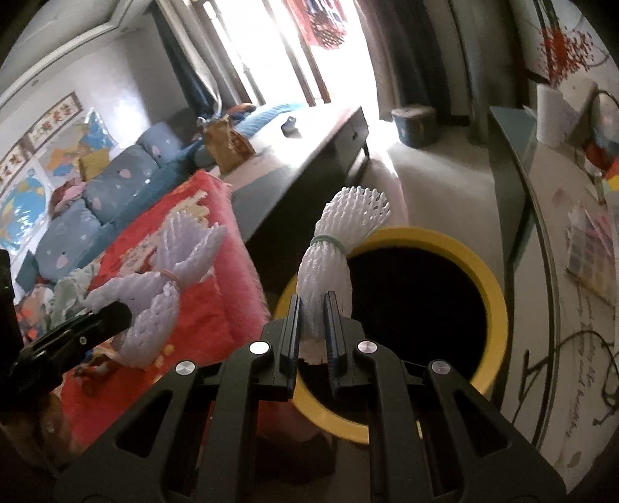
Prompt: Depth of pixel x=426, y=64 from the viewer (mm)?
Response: 1161 millimetres

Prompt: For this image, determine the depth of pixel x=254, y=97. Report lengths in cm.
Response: 235.7 centimetres

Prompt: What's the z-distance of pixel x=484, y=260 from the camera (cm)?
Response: 72.6 centimetres

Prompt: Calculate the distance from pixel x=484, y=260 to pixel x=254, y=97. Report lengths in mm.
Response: 2750 millimetres

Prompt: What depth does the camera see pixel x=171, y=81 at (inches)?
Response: 93.7 inches

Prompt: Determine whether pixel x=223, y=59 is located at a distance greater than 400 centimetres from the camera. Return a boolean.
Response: False

